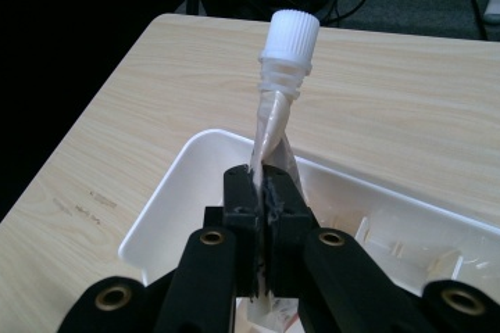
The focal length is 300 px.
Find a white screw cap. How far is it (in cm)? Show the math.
Pixel: (293, 28)
Edge pixels: (268, 32), (315, 44)
Apparent size = sqrt((315 - 268)^2 + (44 - 32)^2) = 49 px
Actual size ≈ 1.4 cm
Depth = focal length * actual size / apparent size = 300 * 1.4 / 49 = 8.6 cm
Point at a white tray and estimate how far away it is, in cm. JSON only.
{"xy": [428, 244], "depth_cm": 19.9}
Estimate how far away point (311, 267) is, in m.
0.06
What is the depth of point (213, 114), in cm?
37.0
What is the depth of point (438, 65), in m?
0.30
